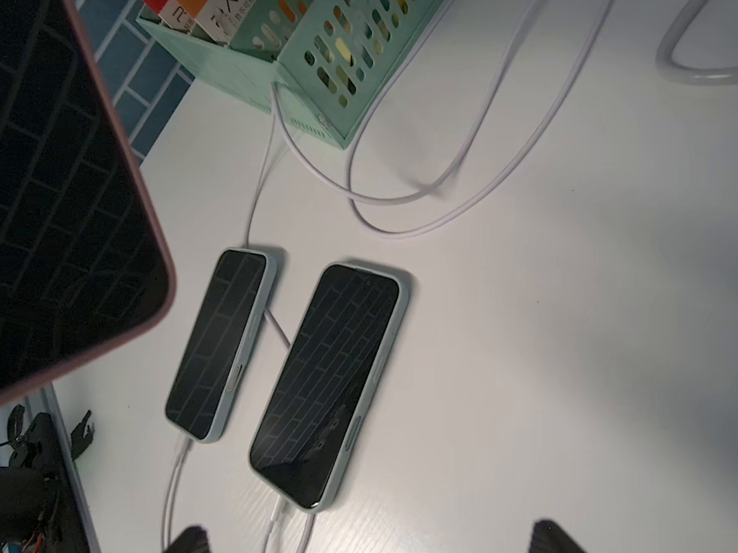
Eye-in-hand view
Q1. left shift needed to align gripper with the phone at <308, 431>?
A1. Yes

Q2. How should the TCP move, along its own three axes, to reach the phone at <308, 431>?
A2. Left: 0.034 m; down: 0.111 m; forward: 0.151 m

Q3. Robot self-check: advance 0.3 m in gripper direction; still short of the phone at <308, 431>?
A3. No

